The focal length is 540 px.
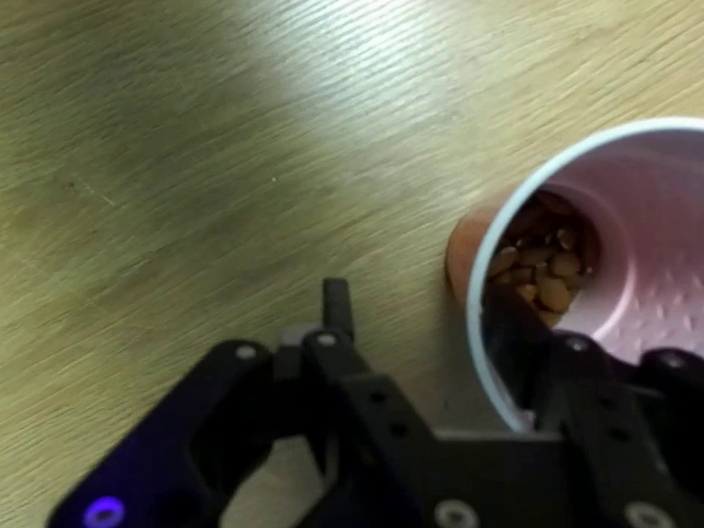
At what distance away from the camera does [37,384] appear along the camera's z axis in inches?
10.99

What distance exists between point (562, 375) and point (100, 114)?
247 millimetres

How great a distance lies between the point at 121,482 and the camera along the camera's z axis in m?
0.080

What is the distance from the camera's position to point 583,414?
98mm

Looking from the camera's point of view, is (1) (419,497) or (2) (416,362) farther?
(2) (416,362)

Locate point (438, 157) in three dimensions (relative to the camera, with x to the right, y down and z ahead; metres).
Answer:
(0.042, -0.053, 0.271)

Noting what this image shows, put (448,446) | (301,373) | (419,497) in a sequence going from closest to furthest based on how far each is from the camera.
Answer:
(419,497), (448,446), (301,373)

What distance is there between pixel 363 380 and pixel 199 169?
197 mm

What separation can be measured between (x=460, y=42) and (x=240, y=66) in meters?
0.108

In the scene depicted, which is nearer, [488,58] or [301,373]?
[301,373]

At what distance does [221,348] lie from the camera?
11.8cm

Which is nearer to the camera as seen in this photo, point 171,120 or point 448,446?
point 448,446

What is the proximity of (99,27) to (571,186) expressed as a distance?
0.780 feet

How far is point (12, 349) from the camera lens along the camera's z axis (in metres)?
0.276

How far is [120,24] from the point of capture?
0.850 feet

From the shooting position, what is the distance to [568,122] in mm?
271

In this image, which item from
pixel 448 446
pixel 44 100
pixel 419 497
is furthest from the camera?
pixel 44 100

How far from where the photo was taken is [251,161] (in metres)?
0.269

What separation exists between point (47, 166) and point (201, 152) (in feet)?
0.264

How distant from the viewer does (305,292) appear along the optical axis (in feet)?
0.909

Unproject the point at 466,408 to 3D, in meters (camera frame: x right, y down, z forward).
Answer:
(0.059, 0.076, 0.286)

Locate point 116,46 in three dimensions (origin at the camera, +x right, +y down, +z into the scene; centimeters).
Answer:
(-11.8, -10.8, 26.0)

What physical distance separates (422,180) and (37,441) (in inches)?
9.86
